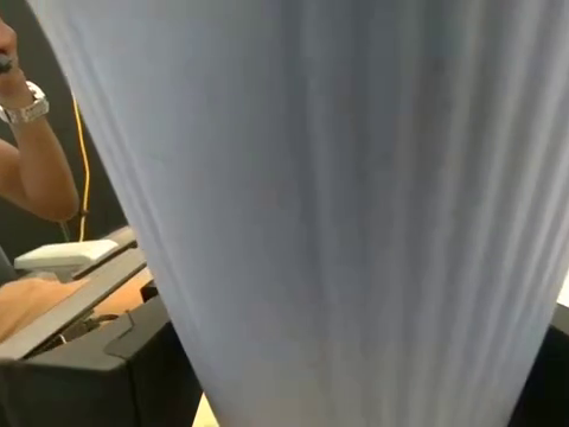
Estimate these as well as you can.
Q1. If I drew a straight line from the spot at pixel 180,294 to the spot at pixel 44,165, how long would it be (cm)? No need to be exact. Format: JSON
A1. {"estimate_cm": 83}

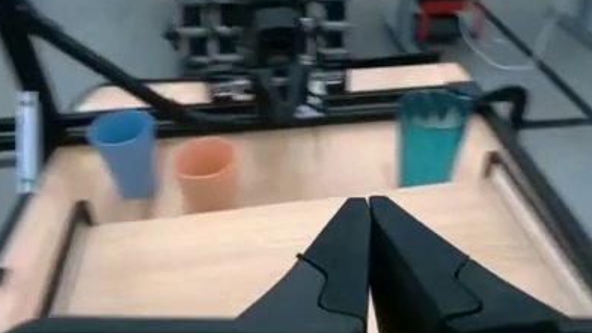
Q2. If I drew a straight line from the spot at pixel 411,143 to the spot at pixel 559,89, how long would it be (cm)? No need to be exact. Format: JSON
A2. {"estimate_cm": 224}

